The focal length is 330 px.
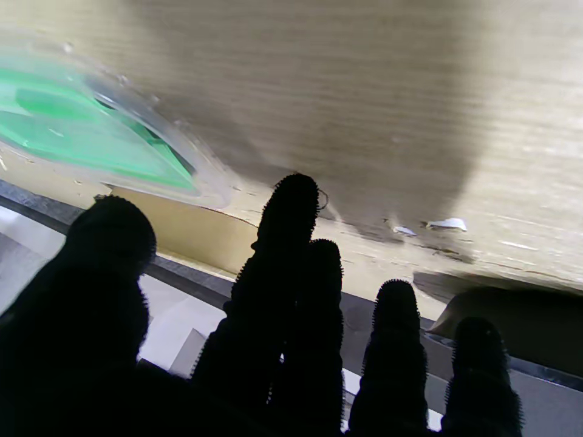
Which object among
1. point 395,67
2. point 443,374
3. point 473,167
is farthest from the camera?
point 443,374

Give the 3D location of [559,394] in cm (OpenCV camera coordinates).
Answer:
(35.2, 23.2, 44.4)

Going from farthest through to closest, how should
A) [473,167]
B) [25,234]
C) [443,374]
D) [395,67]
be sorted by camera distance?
[25,234], [443,374], [473,167], [395,67]

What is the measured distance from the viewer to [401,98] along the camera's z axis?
67 mm

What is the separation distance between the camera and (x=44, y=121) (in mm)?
155

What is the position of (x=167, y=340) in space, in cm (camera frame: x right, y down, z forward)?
(-21.7, 21.3, 56.7)

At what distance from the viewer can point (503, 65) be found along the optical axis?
53 millimetres

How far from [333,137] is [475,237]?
0.068 m

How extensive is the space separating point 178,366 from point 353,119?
0.575 meters

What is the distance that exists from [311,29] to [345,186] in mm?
63

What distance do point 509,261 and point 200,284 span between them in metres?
0.541

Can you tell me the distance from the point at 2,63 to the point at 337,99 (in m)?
0.121

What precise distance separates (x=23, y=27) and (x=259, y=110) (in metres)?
0.068

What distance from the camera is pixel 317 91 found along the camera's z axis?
0.073 metres

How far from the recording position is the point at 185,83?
0.285ft

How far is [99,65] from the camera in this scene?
91 mm

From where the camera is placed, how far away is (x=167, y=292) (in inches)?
24.00

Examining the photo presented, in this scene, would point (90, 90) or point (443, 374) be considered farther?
point (443, 374)

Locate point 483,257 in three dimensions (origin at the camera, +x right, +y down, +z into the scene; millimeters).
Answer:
(76, 16, 136)

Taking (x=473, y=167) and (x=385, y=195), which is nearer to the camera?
(x=473, y=167)

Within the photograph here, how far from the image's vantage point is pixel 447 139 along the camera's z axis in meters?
0.074

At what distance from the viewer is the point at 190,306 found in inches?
22.98

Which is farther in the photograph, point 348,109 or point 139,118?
point 139,118
